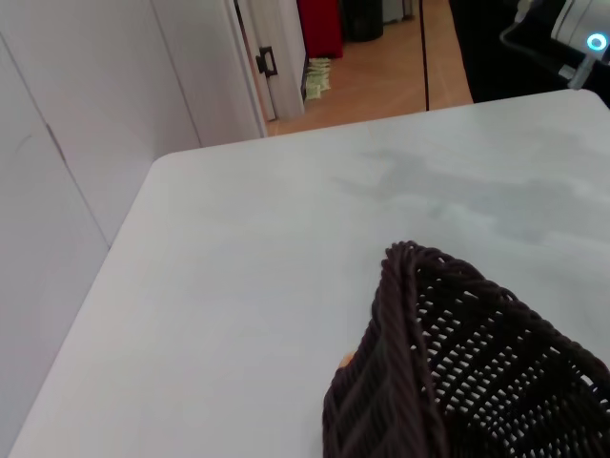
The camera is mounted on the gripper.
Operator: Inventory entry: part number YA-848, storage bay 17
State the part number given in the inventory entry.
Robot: The part number is YA-848.
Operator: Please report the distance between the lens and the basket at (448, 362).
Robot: Somewhere near 400 mm.
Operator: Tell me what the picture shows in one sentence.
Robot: A dark woven basket sits at the near edge of a view across a white table, with white panels to the left and an orange-brown floor beyond.
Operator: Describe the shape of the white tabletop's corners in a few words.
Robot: Rounded corners
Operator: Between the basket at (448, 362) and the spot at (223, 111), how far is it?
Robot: Best guess: 1007 mm.
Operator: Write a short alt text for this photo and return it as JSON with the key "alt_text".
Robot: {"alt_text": "A dark brown woven basket on a white table, with an orange-brown floor in the background"}
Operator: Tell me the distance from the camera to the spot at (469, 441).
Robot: About 403 mm from the camera.
